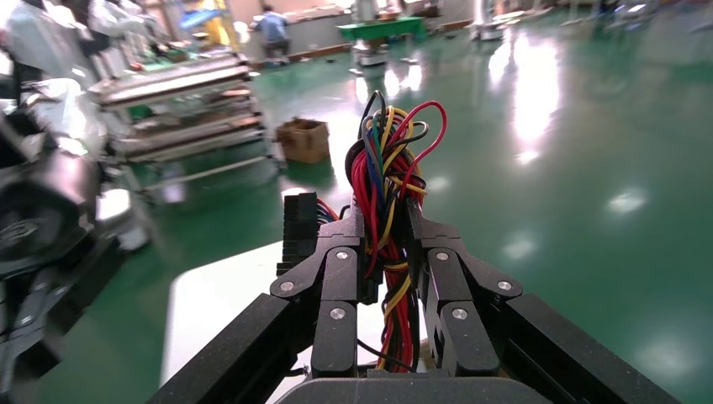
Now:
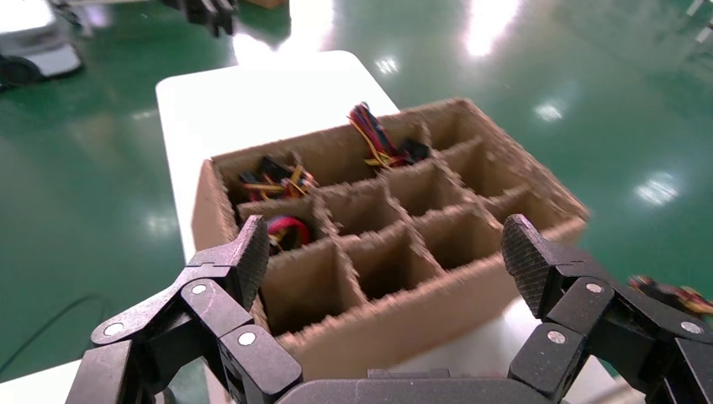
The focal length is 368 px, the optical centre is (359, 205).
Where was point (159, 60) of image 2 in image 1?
[213, 226]
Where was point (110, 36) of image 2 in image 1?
[177, 209]
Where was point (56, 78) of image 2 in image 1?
[126, 255]
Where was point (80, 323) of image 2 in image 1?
out of view
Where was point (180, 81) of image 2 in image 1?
[197, 274]
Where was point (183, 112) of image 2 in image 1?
[192, 312]
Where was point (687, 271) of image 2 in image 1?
out of view
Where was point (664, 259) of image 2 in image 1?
out of view
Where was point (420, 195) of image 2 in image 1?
out of view
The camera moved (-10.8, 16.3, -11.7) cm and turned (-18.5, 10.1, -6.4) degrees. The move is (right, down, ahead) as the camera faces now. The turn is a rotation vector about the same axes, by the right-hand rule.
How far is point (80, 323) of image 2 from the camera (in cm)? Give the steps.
Same point in image 1: out of view, so can't triangulate
Depth by eye: about 132.5 cm
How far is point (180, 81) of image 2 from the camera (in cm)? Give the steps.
Same point in image 1: (197, 274)
Lens distortion: small
Without the rotation = (197, 274) rotated by (18.5, -10.1, 6.4) degrees = (111, 130)
Parallax in x = 111 - 180 = -69 px
Pixels from centre = 111 - 359 = -248 px
Depth = (focal length * move right - pixels from centre * move ahead) / parallax = (368 * (-10.8) - (-248) * (-11.7)) / (-69) = (-3974.4 - 2901.6) / (-69) = -6876 / (-69) = 99.7 cm
